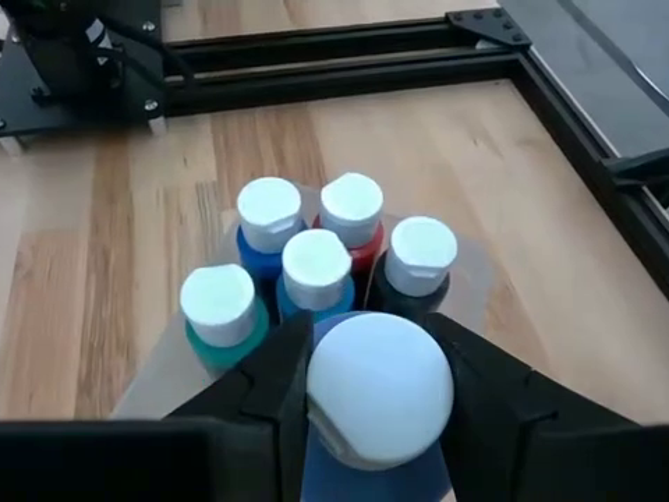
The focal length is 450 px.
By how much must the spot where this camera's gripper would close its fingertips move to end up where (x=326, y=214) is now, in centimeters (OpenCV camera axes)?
(-1.2, -3.4, 8.1)

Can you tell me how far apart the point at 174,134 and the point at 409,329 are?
31.9 centimetres

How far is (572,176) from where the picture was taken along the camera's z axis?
34.6 cm

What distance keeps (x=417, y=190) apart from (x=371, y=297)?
0.496 feet

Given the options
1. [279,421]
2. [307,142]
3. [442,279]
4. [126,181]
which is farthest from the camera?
[307,142]

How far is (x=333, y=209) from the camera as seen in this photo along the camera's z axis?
18.8 centimetres

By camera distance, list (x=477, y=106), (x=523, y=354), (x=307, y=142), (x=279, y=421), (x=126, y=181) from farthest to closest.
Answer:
(x=477, y=106), (x=307, y=142), (x=126, y=181), (x=523, y=354), (x=279, y=421)

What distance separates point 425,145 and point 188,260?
7.88 inches

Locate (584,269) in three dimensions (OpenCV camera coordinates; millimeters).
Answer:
(164, 12, 297)

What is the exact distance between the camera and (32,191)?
1.036ft

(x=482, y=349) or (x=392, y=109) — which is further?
(x=392, y=109)

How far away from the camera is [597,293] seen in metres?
0.287

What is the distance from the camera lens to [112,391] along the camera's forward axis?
241mm

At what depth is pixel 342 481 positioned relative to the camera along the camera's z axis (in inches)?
3.68

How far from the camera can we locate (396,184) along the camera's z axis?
0.334m

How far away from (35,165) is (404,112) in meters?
0.290

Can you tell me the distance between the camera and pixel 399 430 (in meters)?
0.078

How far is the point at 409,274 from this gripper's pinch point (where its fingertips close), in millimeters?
72

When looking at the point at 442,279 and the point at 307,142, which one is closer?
the point at 442,279

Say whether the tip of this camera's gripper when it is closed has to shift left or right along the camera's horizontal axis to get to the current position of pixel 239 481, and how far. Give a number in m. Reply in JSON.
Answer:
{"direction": "left", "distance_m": 0.019}

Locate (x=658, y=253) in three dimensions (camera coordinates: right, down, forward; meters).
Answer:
(0.209, 0.001, 0.293)

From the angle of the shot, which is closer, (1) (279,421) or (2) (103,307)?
(1) (279,421)

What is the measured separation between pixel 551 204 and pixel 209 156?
0.835 feet

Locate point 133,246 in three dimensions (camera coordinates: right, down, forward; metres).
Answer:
(-0.132, -0.003, 0.294)

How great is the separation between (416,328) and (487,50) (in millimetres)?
395

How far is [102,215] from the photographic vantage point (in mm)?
307

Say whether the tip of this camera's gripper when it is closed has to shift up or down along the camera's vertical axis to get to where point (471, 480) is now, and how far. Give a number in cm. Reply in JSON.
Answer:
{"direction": "down", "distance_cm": 1.9}
